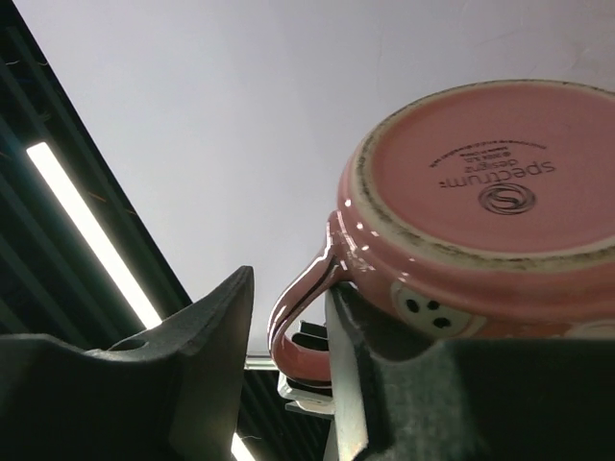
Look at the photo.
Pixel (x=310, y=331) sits 28.5 cm from the camera.
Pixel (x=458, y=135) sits 11.7 cm from the camera.
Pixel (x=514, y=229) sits 8.9 cm from the camera.
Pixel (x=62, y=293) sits 198.9 cm from the camera.
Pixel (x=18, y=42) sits 192.2 cm from the camera.
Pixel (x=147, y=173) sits 70.8 cm from the camera.
